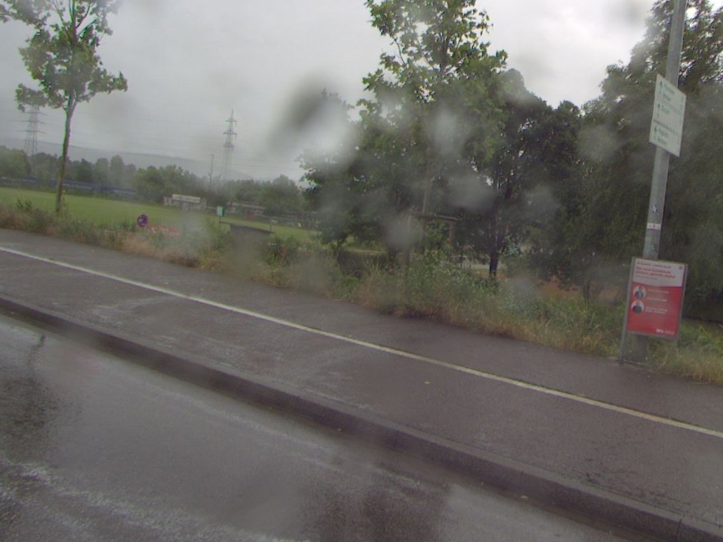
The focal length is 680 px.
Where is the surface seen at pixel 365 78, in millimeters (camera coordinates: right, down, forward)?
(108, -3408, 12573)

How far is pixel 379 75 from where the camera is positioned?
10443mm

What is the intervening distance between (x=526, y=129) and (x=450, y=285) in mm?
37660

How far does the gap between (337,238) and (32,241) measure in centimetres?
3224

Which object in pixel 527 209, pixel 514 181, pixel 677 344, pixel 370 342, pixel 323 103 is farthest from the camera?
pixel 323 103

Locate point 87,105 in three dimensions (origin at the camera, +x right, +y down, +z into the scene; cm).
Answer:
(-710, -426, 1942)

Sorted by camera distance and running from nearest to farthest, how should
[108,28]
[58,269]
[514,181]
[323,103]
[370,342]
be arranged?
[370,342] < [58,269] < [108,28] < [514,181] < [323,103]

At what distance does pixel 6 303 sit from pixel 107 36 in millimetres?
13464

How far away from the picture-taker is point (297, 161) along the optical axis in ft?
147

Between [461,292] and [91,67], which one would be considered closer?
[461,292]

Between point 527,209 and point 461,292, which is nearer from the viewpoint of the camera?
point 461,292

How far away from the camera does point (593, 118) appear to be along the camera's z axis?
32.0 meters

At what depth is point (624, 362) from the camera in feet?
25.5

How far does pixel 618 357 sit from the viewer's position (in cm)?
844

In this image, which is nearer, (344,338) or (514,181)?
(344,338)

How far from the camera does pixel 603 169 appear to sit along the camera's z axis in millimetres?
30628

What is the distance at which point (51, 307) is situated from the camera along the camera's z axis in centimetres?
830

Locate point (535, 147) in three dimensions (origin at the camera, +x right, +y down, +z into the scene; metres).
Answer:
(10.07, -6.89, 38.18)

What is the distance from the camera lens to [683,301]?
7.66 m

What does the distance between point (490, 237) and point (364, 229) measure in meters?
8.43

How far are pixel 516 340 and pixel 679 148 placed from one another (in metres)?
3.13

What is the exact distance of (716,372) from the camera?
24.0ft

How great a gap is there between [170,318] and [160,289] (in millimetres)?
2183
